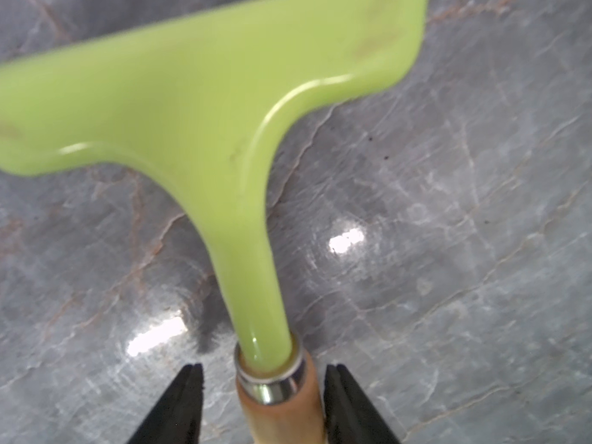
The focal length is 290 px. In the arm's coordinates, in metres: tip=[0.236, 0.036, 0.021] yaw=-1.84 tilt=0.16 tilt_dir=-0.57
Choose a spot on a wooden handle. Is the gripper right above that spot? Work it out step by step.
Wooden handle: pixel (286, 433)
Spot straight below the gripper: (262, 384)
Error right in the picture ≈ 0.006 m
Error up in the picture ≈ 0.003 m
Picture right, in the arm's axes = (cos(yaw), sin(yaw)) = (cos(-1.84), sin(-1.84)) = (-0.266, -0.964)
Picture up, in the arm's axes = (-sin(yaw), cos(yaw)) = (0.964, -0.266)
Move = error right * picture right + error up * picture up = 0.006 * (-0.266, -0.964) + 0.003 * (0.964, -0.266) = (0.001, -0.007) m
Target = tip + move = (0.236, 0.036) + (0.001, -0.007) = (0.237, 0.029) m
Length of the move = sqrt(0.001^2 + (-0.007)^2) = 0.007 m
Lined up (within 0.02 m)? 0.007 < 0.02, so yes
